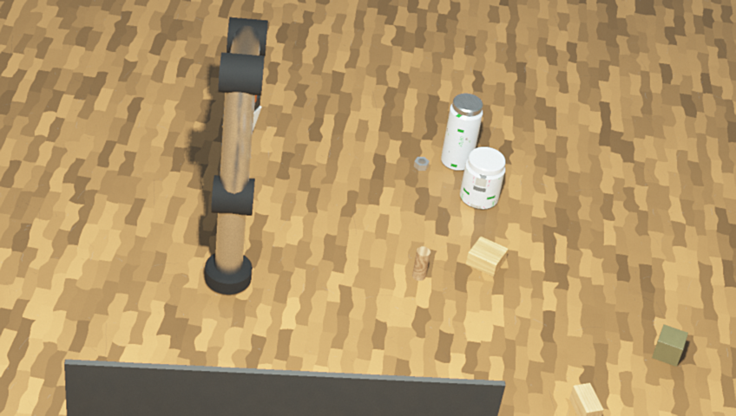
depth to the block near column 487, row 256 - 8.7 ft.
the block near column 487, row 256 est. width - 0.2 ft.
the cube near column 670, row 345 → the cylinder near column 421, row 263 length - 1.5 ft.
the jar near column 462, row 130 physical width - 0.2 ft.
